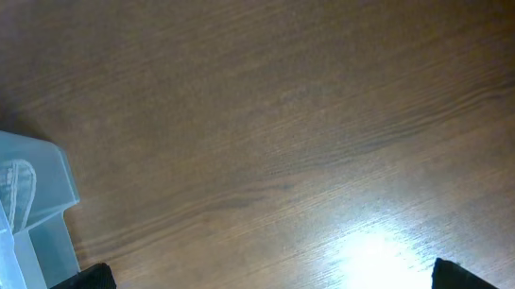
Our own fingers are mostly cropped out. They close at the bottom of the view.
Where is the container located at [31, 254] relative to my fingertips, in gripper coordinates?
left: 15.8 cm, down: 6.9 cm and forward: 9.2 cm
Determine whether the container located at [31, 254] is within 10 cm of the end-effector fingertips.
nope
